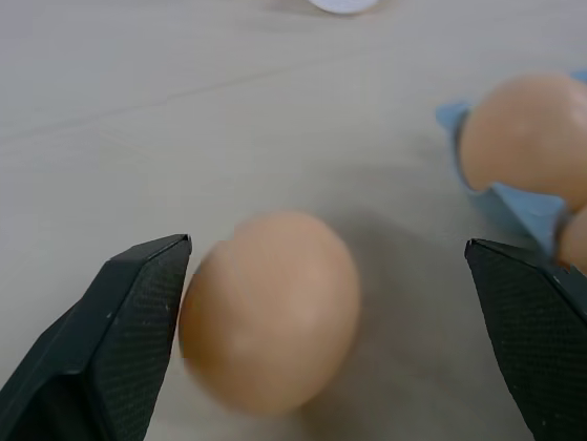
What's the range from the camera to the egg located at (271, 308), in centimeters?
Its depth is about 8.2 cm.
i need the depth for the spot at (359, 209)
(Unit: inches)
Maybe 5.5 in.
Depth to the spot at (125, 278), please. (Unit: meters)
The depth is 0.070 m.
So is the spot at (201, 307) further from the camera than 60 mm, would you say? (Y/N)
Y.
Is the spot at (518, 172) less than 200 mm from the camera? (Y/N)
Y.
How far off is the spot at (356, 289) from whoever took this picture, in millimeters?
97 mm from the camera.
